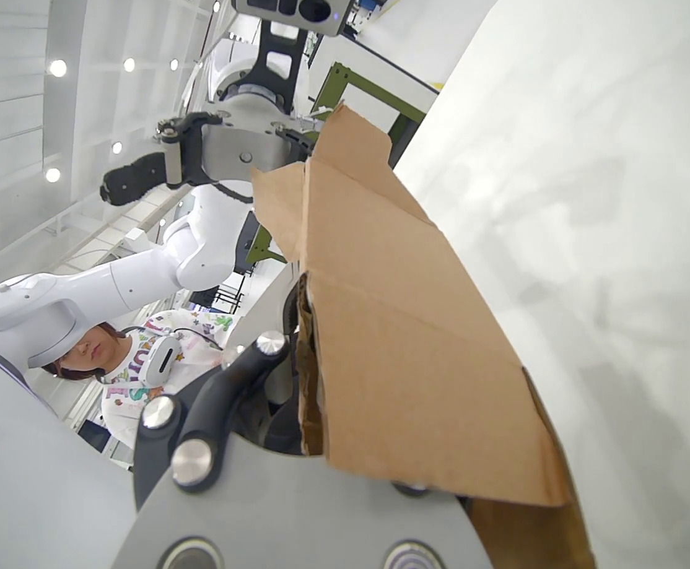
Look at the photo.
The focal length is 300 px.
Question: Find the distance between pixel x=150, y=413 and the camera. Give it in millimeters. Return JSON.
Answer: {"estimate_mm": 68}

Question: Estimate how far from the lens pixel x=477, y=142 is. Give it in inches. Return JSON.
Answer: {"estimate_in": 13.1}

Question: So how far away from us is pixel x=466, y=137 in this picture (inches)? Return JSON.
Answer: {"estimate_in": 14.0}

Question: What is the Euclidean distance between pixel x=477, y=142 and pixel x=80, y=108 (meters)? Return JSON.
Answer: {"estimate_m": 5.187}

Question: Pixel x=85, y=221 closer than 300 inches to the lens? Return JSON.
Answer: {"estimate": true}

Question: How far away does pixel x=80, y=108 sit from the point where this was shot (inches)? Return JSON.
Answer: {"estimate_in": 127.4}

